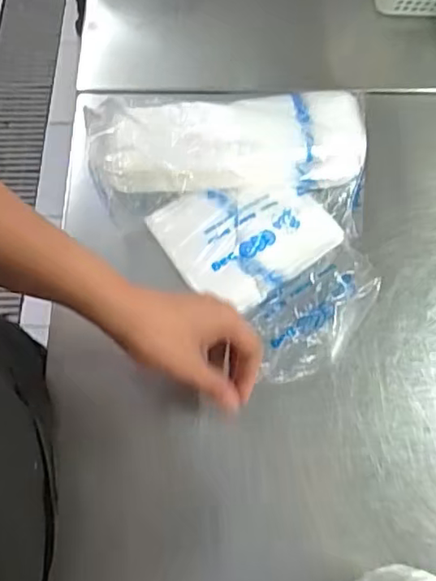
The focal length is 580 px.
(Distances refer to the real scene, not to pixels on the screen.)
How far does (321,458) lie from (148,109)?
38.0cm

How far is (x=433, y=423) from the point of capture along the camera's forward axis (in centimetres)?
54.7

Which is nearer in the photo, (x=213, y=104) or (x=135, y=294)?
(x=135, y=294)

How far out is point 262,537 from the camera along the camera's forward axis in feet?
1.723

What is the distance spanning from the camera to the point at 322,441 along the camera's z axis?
0.539 m

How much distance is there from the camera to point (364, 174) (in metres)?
0.609

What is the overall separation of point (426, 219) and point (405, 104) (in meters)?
0.147

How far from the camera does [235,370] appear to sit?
48.1 cm

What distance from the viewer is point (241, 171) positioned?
0.591 metres

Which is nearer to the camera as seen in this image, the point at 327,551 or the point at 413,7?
the point at 327,551

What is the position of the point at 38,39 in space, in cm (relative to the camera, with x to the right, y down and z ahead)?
(-57.2, -80.5, 175.4)

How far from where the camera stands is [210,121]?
0.593 metres

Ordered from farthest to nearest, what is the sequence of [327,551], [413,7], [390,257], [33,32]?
[33,32] > [413,7] > [390,257] > [327,551]

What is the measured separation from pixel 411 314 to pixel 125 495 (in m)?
0.314

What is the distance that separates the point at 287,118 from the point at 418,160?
15.4 cm

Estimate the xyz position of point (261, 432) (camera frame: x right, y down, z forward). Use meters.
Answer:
(0.039, 0.124, 0.548)

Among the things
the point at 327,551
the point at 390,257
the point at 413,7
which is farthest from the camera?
the point at 413,7

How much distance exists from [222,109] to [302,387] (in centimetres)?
29.3

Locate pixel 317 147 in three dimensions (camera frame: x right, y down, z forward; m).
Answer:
(0.105, -0.153, 0.600)

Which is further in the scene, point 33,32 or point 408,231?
point 33,32

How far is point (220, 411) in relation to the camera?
0.555 metres

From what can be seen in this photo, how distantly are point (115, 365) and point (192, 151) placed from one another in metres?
0.225

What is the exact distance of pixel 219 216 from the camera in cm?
58.8
